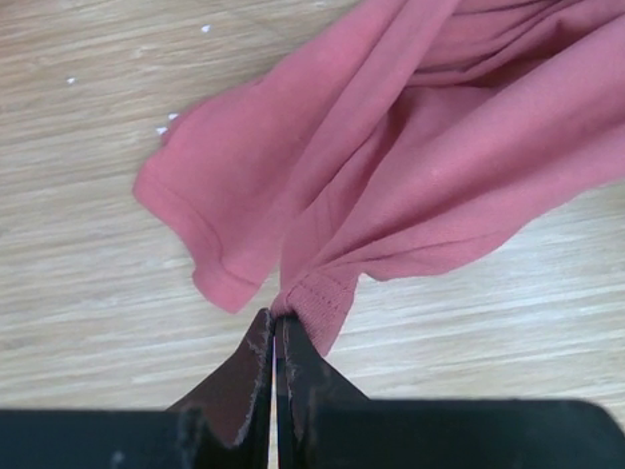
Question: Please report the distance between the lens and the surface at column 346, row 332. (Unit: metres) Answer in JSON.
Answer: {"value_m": 0.310}

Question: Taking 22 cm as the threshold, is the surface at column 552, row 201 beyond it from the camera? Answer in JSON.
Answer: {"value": true}

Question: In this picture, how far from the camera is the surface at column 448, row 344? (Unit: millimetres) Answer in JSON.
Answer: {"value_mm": 311}

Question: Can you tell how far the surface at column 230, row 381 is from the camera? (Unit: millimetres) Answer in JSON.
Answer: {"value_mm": 92}

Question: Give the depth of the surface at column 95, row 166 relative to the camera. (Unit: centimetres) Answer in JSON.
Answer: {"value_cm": 29.8}

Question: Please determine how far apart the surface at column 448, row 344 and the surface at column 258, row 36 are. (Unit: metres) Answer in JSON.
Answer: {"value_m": 0.206}

